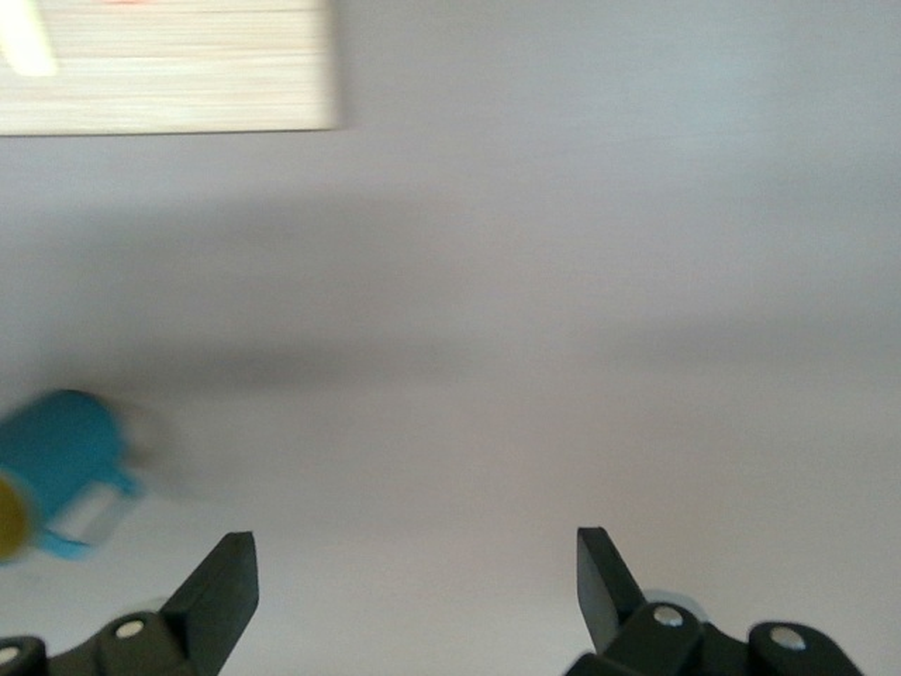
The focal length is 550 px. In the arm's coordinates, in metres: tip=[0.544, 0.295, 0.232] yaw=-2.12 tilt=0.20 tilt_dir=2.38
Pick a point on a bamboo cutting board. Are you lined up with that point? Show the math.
Bamboo cutting board: pixel (151, 66)
Going straight down, the gripper lands at: (449, 322)
Error right in the picture ≈ -0.178 m
Error up in the picture ≈ 0.164 m
Picture right, in the arm's axes = (cos(yaw), sin(yaw)) = (cos(-2.12), sin(-2.12)) = (-0.522, -0.853)
Picture up, in the arm's axes = (-sin(yaw), cos(yaw)) = (0.853, -0.522)
Move = error right * picture right + error up * picture up = -0.178 * (-0.522, -0.853) + 0.164 * (0.853, -0.522) = (0.233, 0.066) m
Target = tip + move = (0.544, 0.295) + (0.233, 0.066) = (0.777, 0.361) m
Distance to move = sqrt(0.233^2 + 0.066^2) = 0.242 m
Lined up (within 0.02 m)? 0.242 >= 0.02, so no
